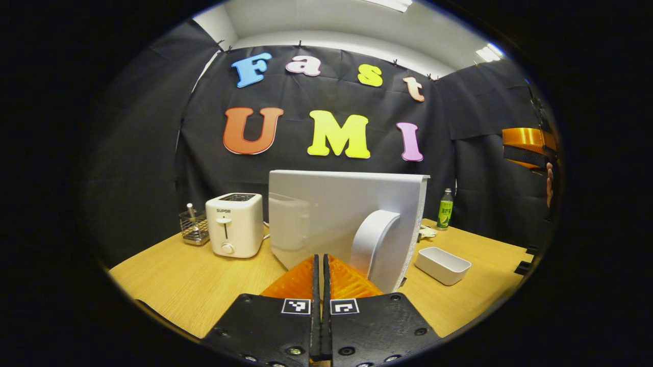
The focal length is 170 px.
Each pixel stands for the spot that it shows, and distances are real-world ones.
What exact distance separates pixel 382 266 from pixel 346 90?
39.06 inches

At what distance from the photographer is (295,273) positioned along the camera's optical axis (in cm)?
10.5

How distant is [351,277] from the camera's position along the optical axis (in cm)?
10.0

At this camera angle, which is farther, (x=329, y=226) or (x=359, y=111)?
(x=359, y=111)

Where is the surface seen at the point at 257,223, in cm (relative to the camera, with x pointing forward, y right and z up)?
(40.4, -17.9, -11.3)

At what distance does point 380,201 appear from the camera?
0.450 ft

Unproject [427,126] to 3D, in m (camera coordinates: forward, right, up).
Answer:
(0.854, 0.679, 0.448)

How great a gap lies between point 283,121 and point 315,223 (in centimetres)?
71.5

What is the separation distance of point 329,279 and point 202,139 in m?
0.882

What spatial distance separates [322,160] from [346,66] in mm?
772

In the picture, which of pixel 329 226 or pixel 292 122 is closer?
pixel 329 226

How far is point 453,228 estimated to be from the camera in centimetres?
54.5

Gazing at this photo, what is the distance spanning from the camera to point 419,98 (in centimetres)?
85.5

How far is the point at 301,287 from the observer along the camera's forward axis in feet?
0.283

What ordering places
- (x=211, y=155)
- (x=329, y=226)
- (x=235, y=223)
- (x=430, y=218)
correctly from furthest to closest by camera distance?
(x=430, y=218), (x=211, y=155), (x=235, y=223), (x=329, y=226)

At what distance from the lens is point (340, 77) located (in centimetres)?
79.6

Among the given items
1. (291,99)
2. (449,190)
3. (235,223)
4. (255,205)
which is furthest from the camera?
(291,99)

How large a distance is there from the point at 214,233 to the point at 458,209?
1.296 meters

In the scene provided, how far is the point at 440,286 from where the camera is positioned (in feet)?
0.667

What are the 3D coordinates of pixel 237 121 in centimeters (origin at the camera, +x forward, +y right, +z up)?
(68.0, -43.3, 36.8)

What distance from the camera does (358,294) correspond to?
0.077m

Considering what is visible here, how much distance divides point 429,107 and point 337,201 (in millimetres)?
1195

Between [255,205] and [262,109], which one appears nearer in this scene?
[255,205]
